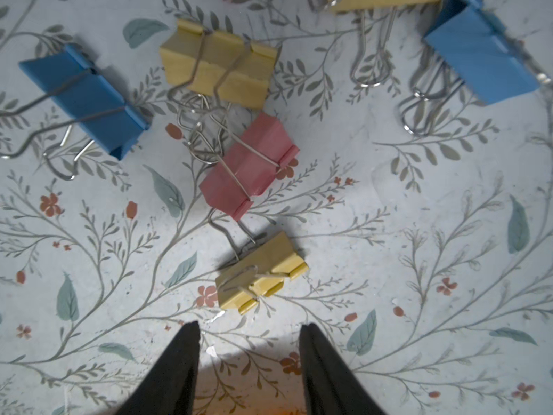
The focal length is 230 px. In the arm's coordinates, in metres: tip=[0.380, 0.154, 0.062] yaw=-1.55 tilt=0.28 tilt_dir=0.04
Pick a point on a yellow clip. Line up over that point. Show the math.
Yellow clip: pixel (261, 276)
Spot straight below the gripper: (254, 290)
Error right in the image ≈ 0.004 m
Error up in the image ≈ 0.009 m
Image right, in the arm's axes = (cos(yaw), sin(yaw)) = (cos(-1.55), sin(-1.55)) = (0.021, -1.000)
Image up, in the arm's axes = (-sin(yaw), cos(yaw)) = (1.000, 0.021)
Move = error right × image right + error up × image up = 0.004 × (0.021, -1.000) + 0.009 × (1.000, 0.021) = (0.009, -0.004) m
Goal = tip + move = (0.380, 0.154) + (0.009, -0.004) = (0.389, 0.150) m
Length of the move = √(0.009² + (-0.004)²) = 0.010 m
Lined up before the move (within 0.02 m)? 0.010 < 0.02, so yes
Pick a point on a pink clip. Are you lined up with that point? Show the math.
Pink clip: pixel (250, 167)
Spot straight below the gripper: (254, 290)
Error right in the image ≈ -0.002 m
Error up in the image ≈ 0.062 m
Image right, in the arm's axes = (cos(yaw), sin(yaw)) = (cos(-1.55), sin(-1.55)) = (0.021, -1.000)
Image up, in the arm's axes = (-sin(yaw), cos(yaw)) = (1.000, 0.021)
Move = error right × image right + error up × image up = -0.002 × (0.021, -1.000) + 0.062 × (1.000, 0.021) = (0.062, 0.003) m
Goal = tip + move = (0.380, 0.154) + (0.062, 0.003) = (0.442, 0.157) m
Length of the move = √(0.062² + 0.003²) = 0.062 m
Lined up (within 0.02 m)? 0.062 ≥ 0.02, so no
